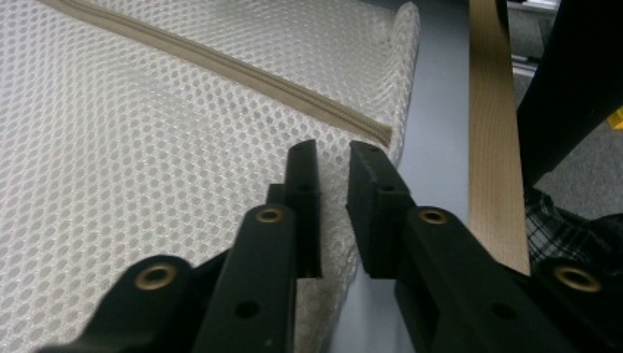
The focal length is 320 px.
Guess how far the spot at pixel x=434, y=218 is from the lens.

~2.8 inches.

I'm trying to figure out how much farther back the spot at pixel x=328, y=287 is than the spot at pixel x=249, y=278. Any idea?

~1.6 inches.

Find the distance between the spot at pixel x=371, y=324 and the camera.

~3.7 inches.

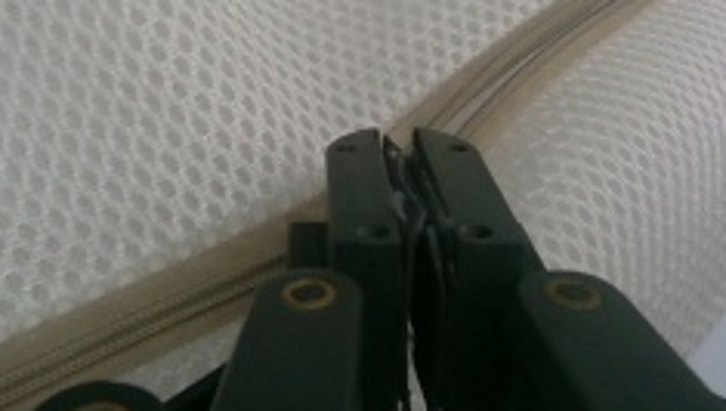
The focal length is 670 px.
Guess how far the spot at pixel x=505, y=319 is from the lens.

~2.9 inches.

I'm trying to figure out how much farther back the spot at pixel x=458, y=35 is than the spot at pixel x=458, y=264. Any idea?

~2.4 inches.

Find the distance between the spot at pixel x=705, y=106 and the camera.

~6.2 inches.

